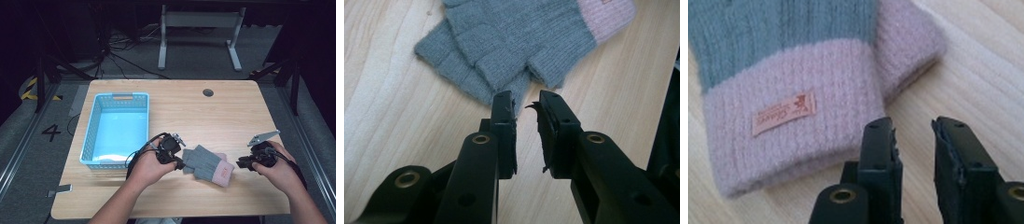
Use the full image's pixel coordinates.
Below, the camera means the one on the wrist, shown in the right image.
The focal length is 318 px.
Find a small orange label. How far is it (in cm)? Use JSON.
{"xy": [783, 113], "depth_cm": 14.5}
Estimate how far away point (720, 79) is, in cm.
15.8
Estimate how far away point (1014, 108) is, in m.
0.15
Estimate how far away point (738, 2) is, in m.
0.17
